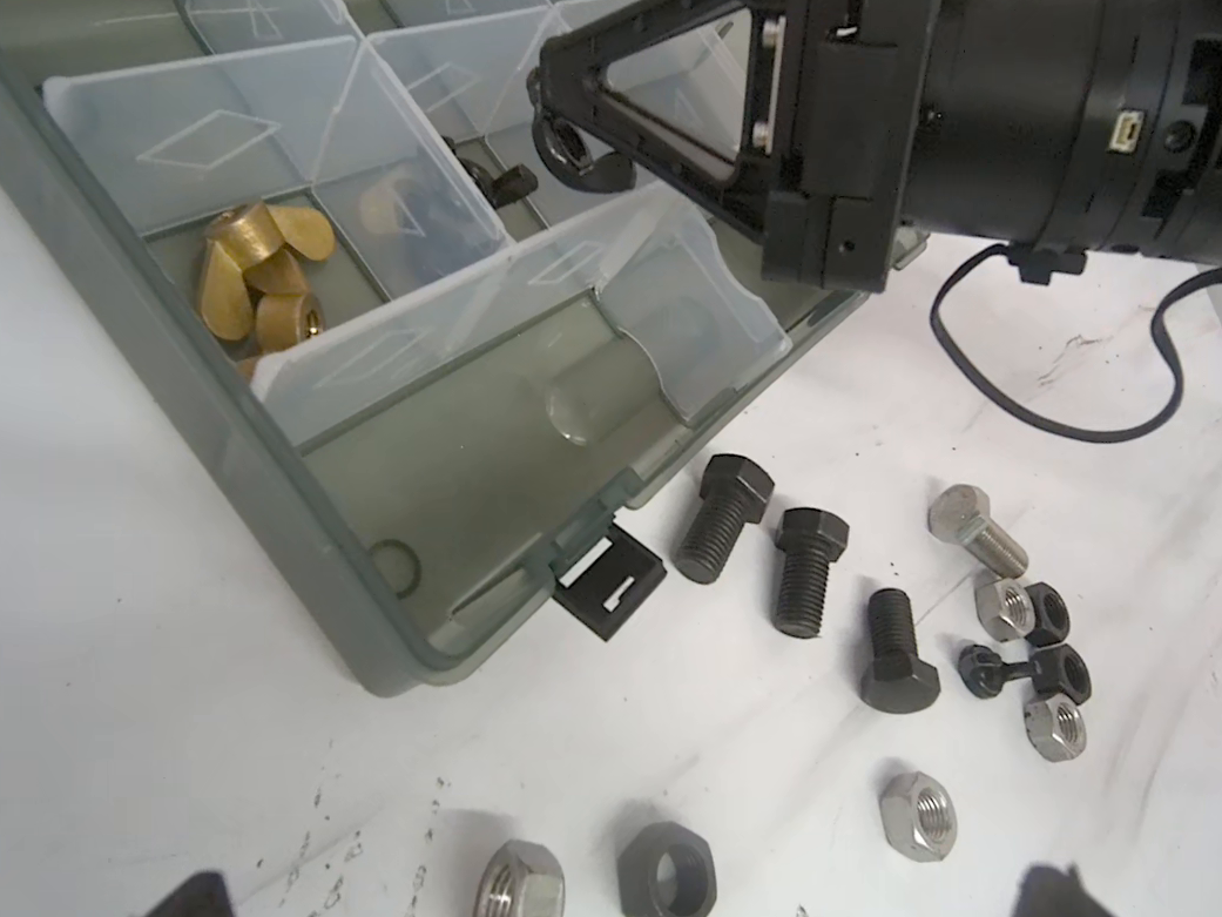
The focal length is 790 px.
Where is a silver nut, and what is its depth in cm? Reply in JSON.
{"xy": [518, 895], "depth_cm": 17.6}
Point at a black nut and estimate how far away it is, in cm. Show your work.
Location: (667, 876)
Edge pixels: (619, 880), (715, 880)
Size in the image = 715 - 619 = 96 px
True size ≈ 2.6 cm
Distance from the camera = focal length × true size / size in the image = 790 × 2.6 / 96 = 21.4 cm
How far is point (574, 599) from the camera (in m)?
0.192
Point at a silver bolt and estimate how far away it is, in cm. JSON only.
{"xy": [964, 524], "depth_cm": 34.2}
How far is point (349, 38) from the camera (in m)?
0.194
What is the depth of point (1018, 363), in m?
0.463
